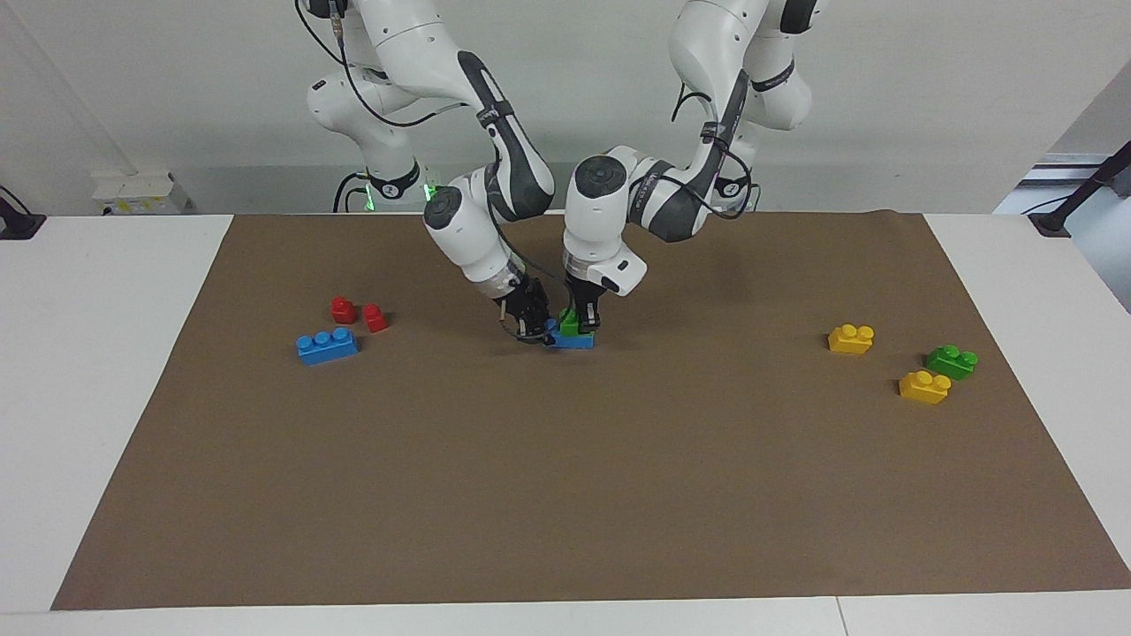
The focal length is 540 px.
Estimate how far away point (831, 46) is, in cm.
161.6
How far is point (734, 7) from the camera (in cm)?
74.2
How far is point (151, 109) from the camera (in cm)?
167.8
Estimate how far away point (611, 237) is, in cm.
76.4
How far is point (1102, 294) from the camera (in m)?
1.149
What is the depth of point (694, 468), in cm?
90.0
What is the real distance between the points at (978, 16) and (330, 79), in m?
1.765
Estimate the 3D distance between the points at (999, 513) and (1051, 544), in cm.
7.6
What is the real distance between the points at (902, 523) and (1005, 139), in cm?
174.7
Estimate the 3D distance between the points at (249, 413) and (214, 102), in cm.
121.1
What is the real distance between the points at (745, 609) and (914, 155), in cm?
183.0
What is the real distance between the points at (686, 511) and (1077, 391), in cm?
78.9
